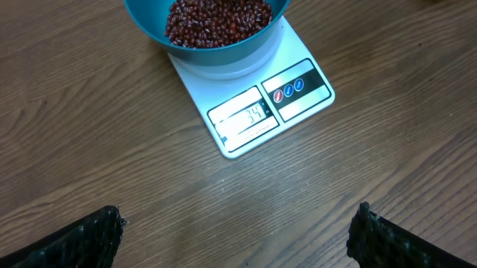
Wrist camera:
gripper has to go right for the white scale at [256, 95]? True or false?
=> true
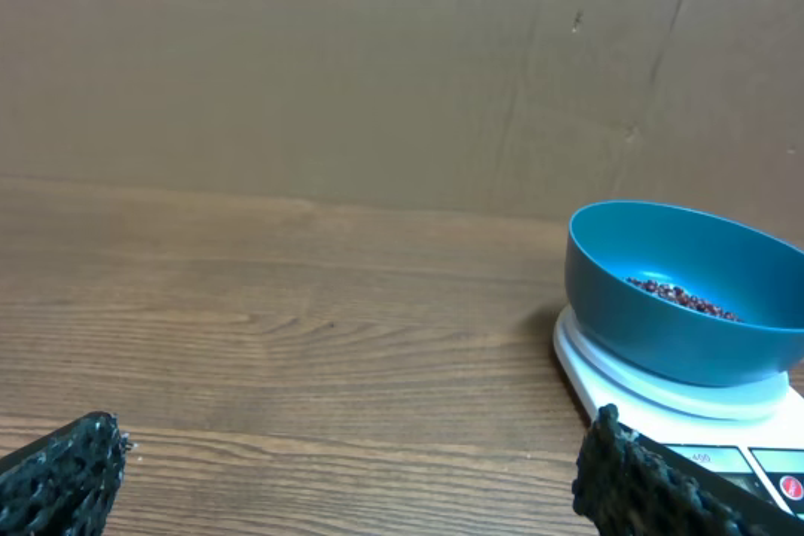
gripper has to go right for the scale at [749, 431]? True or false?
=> true
